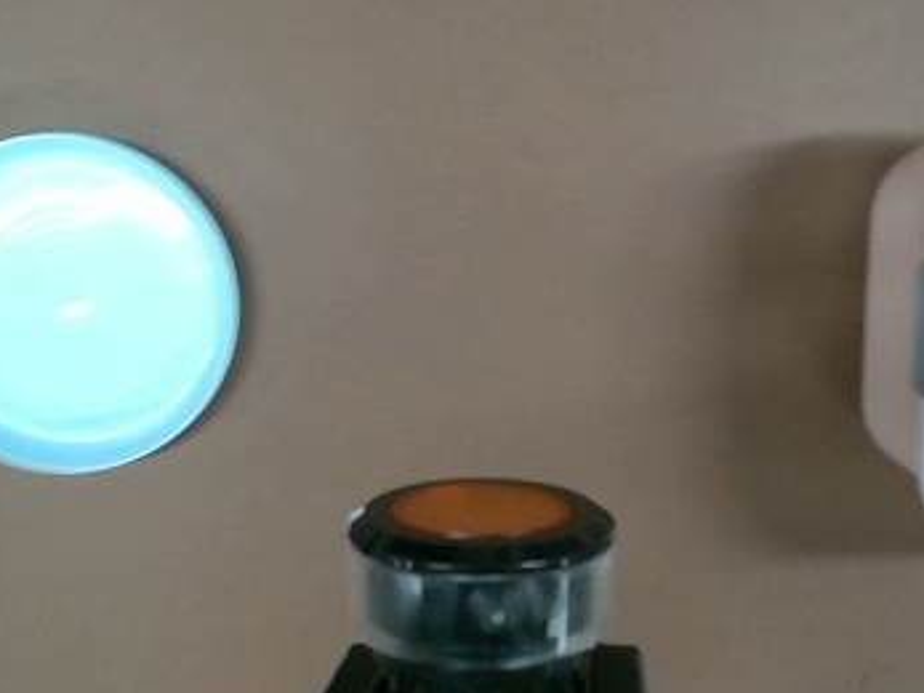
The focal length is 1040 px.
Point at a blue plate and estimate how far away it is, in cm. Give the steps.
Position in the image: (59, 302)
Opposite edges: (59, 134), (59, 473)
Apparent span = 473 - 134 = 339 px
Actual span ≈ 18.6 cm
Depth = focal length · actual span / apparent span = 1040 · 18.6 / 339 = 57.1 cm
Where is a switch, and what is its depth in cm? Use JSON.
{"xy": [483, 563], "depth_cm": 13.2}
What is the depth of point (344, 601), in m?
0.616
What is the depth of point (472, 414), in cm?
61.0
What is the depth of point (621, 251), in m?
0.607
